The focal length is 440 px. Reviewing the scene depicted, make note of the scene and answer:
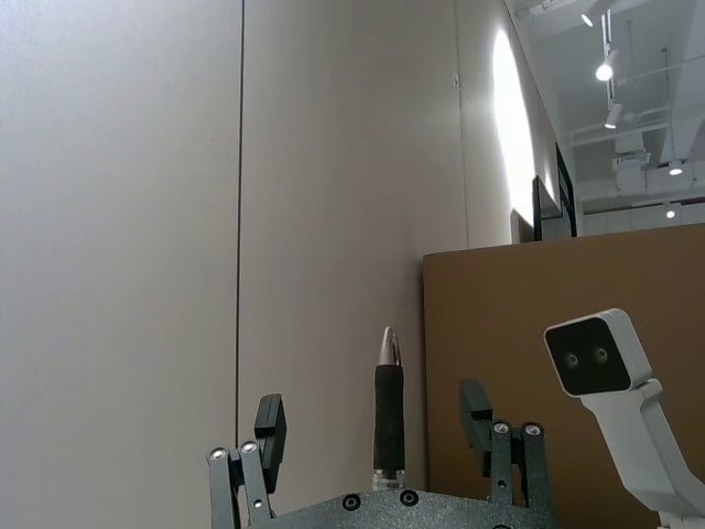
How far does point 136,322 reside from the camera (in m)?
0.435

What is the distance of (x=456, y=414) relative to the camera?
0.935 metres

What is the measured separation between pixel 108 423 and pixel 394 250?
648mm

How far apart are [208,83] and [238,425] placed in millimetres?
428

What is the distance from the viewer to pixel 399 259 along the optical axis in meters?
0.958

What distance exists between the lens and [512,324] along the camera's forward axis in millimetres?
901

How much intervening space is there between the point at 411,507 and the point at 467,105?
154.1 centimetres

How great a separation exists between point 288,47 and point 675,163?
14.674ft

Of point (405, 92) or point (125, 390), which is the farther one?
point (405, 92)

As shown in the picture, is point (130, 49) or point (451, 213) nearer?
point (130, 49)

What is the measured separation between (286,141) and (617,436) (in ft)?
1.848

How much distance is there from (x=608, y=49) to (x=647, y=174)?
1.904m

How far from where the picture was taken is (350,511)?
0.136 metres

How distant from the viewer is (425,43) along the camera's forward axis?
1.206 m

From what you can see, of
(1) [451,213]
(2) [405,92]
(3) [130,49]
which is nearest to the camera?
(3) [130,49]

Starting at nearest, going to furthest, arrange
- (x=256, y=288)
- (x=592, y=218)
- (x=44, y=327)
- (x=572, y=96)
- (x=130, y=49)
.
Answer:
(x=44, y=327), (x=130, y=49), (x=256, y=288), (x=572, y=96), (x=592, y=218)

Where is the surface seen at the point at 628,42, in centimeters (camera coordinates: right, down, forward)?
(165.7, -130.2, 259.5)

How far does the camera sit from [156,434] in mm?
442

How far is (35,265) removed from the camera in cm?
36.3

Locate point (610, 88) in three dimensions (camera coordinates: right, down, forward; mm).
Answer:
(1794, -1184, 3006)

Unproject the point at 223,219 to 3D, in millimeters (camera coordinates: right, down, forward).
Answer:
(-164, -48, 543)

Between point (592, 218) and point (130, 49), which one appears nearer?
point (130, 49)

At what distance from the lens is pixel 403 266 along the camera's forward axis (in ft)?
3.187
